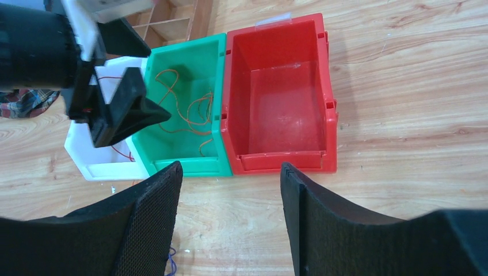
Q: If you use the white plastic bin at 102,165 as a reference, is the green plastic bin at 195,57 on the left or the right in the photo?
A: right
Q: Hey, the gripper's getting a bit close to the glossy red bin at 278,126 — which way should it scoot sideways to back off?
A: left
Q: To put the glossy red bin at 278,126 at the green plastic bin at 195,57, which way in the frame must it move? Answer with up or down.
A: up
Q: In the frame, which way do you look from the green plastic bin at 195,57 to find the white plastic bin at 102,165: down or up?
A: down
